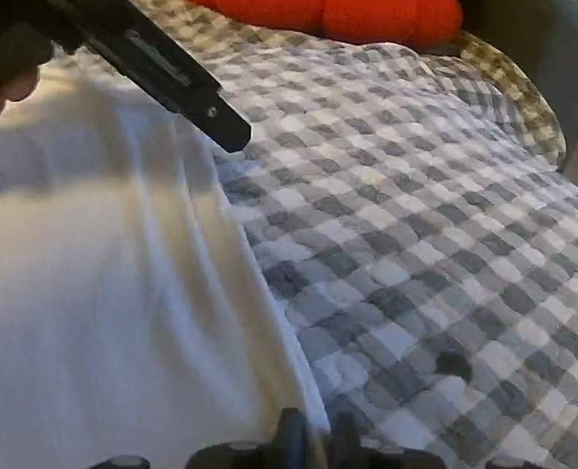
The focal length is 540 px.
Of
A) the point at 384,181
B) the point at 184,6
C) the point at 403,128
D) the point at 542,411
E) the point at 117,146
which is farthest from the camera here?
the point at 184,6

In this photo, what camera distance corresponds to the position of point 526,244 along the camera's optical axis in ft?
0.971

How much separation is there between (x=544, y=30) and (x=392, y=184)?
0.434 metres

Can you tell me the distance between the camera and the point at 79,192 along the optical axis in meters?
0.245

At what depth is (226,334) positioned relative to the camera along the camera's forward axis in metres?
0.193

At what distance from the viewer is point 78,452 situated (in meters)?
0.149

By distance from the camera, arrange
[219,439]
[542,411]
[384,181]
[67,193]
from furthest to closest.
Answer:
[384,181] > [67,193] > [542,411] > [219,439]

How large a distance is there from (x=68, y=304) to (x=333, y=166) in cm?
18.3

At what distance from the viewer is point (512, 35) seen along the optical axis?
0.629m

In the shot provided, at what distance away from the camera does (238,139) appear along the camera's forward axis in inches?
10.77

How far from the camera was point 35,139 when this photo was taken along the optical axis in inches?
10.89

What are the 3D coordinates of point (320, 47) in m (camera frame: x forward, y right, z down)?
(0.537, 0.031, -0.195)

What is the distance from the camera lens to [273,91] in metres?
0.396

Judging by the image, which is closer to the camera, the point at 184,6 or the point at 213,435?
the point at 213,435

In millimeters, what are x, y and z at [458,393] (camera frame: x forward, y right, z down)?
(195, 65, 61)

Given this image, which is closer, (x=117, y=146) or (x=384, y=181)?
(x=117, y=146)

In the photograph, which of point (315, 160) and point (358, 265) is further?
point (315, 160)

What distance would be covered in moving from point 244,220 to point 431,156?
0.164m

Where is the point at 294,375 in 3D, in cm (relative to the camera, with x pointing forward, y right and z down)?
(17.2, 0.2, 4.6)

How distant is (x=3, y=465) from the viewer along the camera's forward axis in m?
0.138

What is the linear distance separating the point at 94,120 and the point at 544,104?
0.543m

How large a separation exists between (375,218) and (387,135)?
0.364 ft

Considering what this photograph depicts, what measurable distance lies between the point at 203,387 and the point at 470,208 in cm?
20.8
